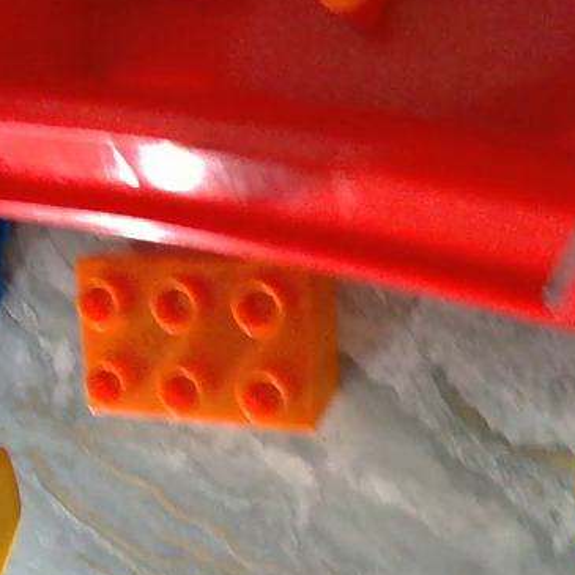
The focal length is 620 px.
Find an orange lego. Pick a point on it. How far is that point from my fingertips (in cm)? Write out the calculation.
Where the fingertips would meet: pixel (298, 474), depth ≈ 9.3 cm
Orange lego: pixel (207, 339), depth ≈ 11.3 cm
Forward = object depth - fingertip depth = 11.3 - 9.3 = 2.0 cm
Right of the fingertips ≈ -1.7 cm
Down from the fingertips ≈ -1.8 cm
Distance = √(forward² + right² + down²) = √(2.0² + (-1.7)² + (-1.8)²) = 3.2 cm
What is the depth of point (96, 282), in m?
0.115
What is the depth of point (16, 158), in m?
0.096
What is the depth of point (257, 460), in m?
0.135
